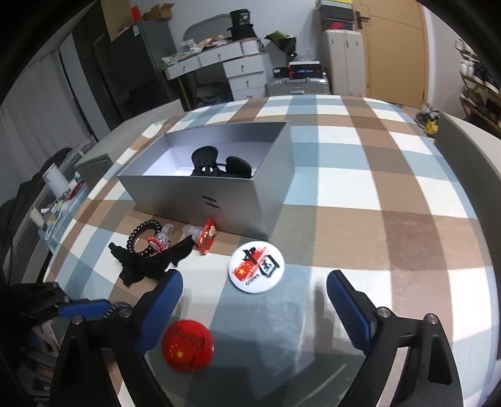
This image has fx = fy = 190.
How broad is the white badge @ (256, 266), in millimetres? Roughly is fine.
44
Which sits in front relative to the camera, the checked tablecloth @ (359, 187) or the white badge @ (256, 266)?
white badge
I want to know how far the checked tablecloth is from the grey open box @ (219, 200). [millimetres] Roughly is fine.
143
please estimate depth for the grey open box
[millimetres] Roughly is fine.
144
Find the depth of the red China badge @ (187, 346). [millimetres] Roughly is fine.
107
